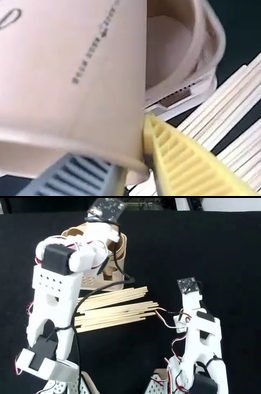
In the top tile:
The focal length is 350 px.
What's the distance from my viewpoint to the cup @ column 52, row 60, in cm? Roughly 10.3 cm from the viewpoint.
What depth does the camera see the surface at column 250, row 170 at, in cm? 30.8 cm.
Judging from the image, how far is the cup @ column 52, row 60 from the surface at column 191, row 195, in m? The distance is about 0.055 m.
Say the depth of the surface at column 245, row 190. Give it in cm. Close to 9.2 cm.
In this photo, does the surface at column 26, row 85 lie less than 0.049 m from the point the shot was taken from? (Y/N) N
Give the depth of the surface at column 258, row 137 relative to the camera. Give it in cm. Somewhere near 30.9 cm.
